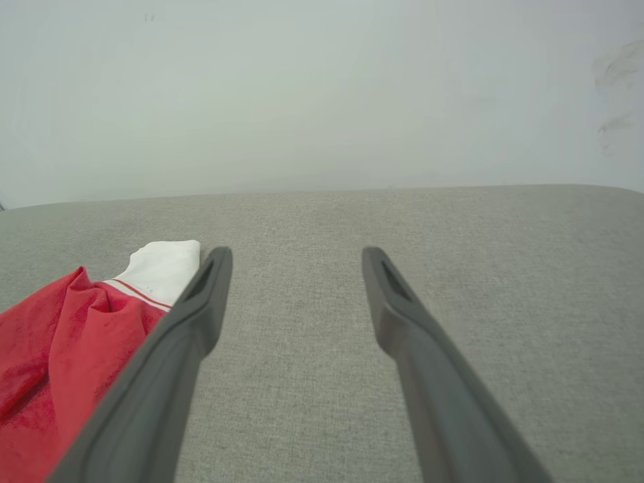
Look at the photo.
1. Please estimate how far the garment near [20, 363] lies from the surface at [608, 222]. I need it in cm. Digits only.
55.4
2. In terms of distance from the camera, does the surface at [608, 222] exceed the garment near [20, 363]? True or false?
True
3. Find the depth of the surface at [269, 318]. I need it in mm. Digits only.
270
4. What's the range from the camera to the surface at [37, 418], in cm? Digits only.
19.9
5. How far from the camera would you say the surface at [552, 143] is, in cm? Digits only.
56.9
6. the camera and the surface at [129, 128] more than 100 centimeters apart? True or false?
False
